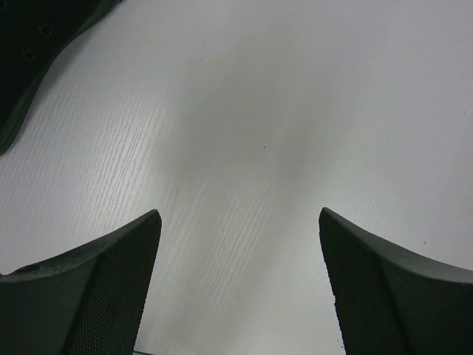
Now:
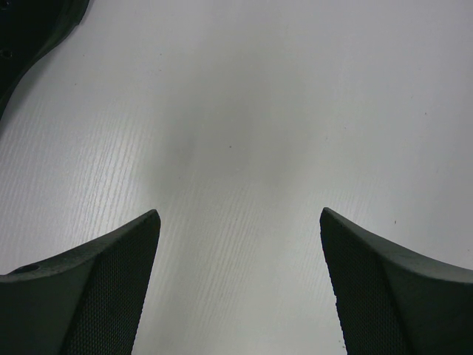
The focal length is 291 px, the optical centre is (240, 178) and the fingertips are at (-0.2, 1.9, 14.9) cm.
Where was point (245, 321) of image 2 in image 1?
[253, 320]
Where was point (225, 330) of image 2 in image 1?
[232, 328]
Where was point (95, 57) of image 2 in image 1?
[135, 38]
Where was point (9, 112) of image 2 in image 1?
[44, 89]
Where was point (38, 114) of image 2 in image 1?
[72, 93]
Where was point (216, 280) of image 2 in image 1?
[227, 278]
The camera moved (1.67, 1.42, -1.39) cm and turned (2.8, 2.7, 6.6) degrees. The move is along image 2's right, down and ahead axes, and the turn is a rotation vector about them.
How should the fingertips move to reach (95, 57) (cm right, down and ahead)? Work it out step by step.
In image 1: (135, 38)
Lens distortion: small
Without the rotation = (135, 38) rotated by (-2.8, -2.7, -6.6) degrees = (107, 66)
Parallax in x = 107 - 95 = 12 px
Pixels from centre = 107 - 240 = -133 px
Depth = (focal length · move right - pixels from centre · move ahead) / parallax = (291 · 1.67 - (-133) · (-1.39)) / 12 = (485.97 - 184.87) / 12 = 301.1 / 12 = 25.1 cm
Right of the camera ≈ -12.7 cm
Down from the camera ≈ -10.6 cm
Offset = (right, down, depth) - fingertips = (-12.7, -10.6, 25.1) - (-0.2, 1.9, 14.9) = (-12.5, -12.5, 10.2) cm
Between the fingers? no
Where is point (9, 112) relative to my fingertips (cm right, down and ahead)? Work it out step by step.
In image 1: (44, 89)
Lens distortion: small
Without the rotation = (44, 89) rotated by (-2.8, -2.7, -6.6) degrees = (17, 126)
Parallax in y = 126 - 112 = 14 px
Pixels from centre = 126 - 178 = -52 px
Depth = (focal length · move down - pixels from centre · move ahead) / parallax = (291 · 1.42 - (-52) · (-1.39)) / 14 = (413.22 - 72.28) / 14 = 340.94 / 14 = 24.4 cm
Right of the camera ≈ -19.6 cm
Down from the camera ≈ -5.7 cm
Offset = (right, down, depth) - fingertips = (-19.6, -5.7, 24.4) - (-0.2, 1.9, 14.9) = (-19.4, -7.6, 9.5) cm
Between the fingers? no
